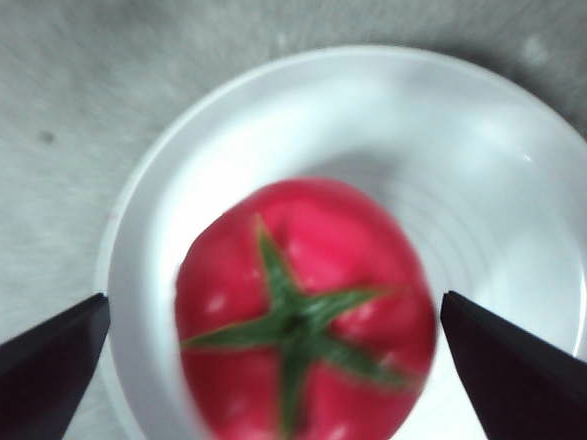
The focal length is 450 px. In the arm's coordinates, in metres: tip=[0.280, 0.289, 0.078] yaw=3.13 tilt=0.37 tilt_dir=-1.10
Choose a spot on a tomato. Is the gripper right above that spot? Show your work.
Tomato: at (306, 311)
Spot straight below the gripper: (278, 306)
Offset right in the picture ≈ 0.010 m
Offset up in the picture ≈ 0.006 m
Picture right, in the arm's axes = (cos(yaw), sin(yaw)) = (cos(3.13), sin(3.13)) = (-1.000, 0.012)
Picture up, in the arm's axes = (-sin(yaw), cos(yaw)) = (-0.012, -1.000)
Move = offset right * picture right + offset up * picture up = 0.010 * (-1.000, 0.012) + 0.006 * (-0.012, -1.000) = (-0.010, -0.006) m
Target = tip + move = (0.280, 0.289) + (-0.010, -0.006) = (0.270, 0.283) m
Length of the move = sqrt((-0.010)^2 + (-0.006)^2) = 0.012 m
Lined up (within 0.02 m)? 0.012 < 0.02, so yes
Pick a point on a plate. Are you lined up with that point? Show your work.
Plate: at (247, 131)
Spot straight below the gripper: (278, 306)
Offset right in the picture ≈ -0.019 m
Offset up in the picture ≈ 0.053 m
Picture right, in the arm's axes = (cos(yaw), sin(yaw)) = (cos(3.13), sin(3.13)) = (-1.000, 0.012)
Picture up, in the arm's axes = (-sin(yaw), cos(yaw)) = (-0.012, -1.000)
Move = offset right * picture right + offset up * picture up = -0.019 * (-1.000, 0.012) + 0.053 * (-0.012, -1.000) = (0.018, -0.053) m
Target = tip + move = (0.280, 0.289) + (0.018, -0.053) = (0.298, 0.236) m
Length of the move = sqrt(0.018^2 + (-0.053)^2) = 0.056 m
Lined up (within 0.02 m)? 0.056 >= 0.02, so no
